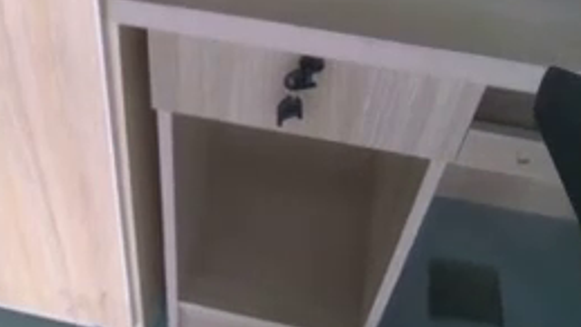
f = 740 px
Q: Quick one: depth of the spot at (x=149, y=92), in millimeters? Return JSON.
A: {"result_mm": 746}
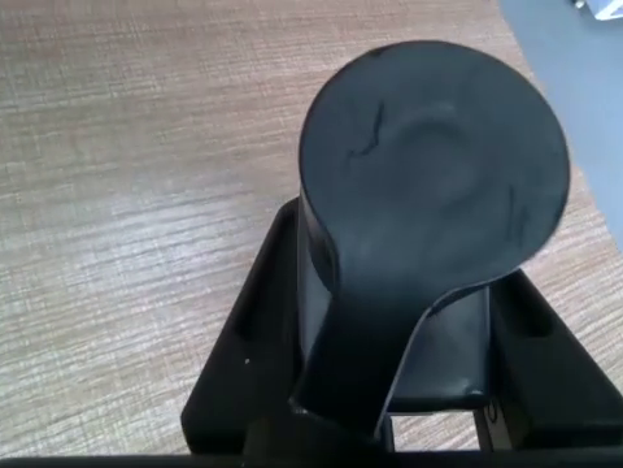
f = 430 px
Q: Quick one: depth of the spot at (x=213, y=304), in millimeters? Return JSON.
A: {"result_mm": 174}
